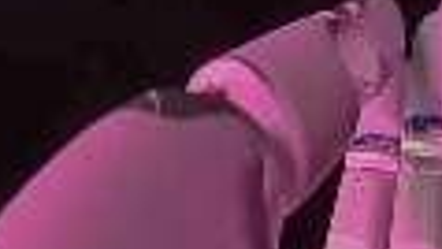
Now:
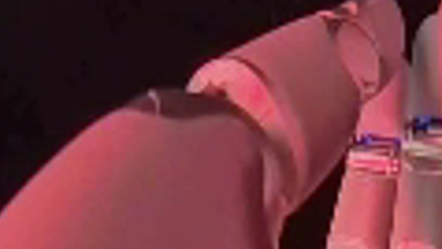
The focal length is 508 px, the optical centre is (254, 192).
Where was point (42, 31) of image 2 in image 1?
out of view
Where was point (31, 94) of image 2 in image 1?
[45, 57]
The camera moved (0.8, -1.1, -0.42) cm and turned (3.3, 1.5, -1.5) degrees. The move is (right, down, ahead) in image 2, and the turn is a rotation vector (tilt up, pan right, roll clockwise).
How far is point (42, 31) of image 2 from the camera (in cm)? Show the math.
Match in image 1: out of view, so can't triangulate
Estimated depth ≈ 76.0 cm
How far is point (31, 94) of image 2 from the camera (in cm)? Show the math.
Match in image 1: (45, 57)
Lens distortion: too large to triangulate
Estimated depth ≈ 73.3 cm
